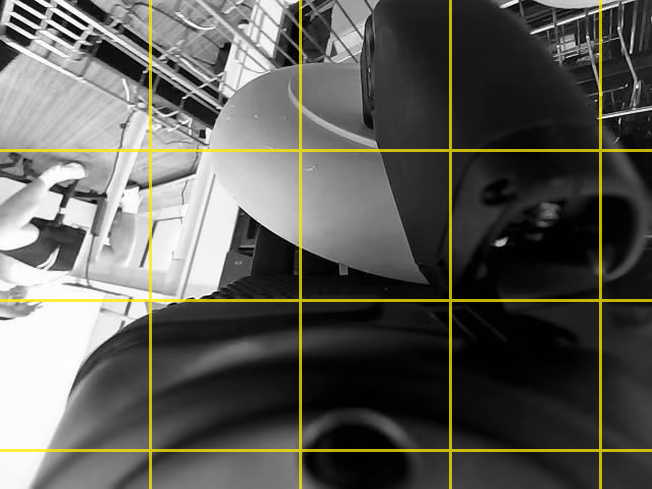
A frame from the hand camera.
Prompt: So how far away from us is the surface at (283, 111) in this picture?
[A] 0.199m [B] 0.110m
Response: [B] 0.110m

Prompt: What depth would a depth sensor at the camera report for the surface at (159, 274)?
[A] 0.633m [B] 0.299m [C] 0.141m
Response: [A] 0.633m

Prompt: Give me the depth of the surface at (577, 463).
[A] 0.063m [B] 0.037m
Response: [B] 0.037m

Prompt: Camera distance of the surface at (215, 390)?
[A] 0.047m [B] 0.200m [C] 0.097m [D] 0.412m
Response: [A] 0.047m

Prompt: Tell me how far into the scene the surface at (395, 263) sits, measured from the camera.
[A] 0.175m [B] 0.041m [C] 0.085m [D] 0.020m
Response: [C] 0.085m

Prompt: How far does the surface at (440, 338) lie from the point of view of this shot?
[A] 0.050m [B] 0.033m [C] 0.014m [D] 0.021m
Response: [A] 0.050m

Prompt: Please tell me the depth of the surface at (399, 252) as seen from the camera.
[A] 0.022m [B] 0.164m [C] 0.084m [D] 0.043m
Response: [C] 0.084m

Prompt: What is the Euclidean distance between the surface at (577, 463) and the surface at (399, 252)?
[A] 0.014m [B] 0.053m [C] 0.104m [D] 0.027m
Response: [B] 0.053m

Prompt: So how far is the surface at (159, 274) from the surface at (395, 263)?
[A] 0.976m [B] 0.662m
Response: [B] 0.662m

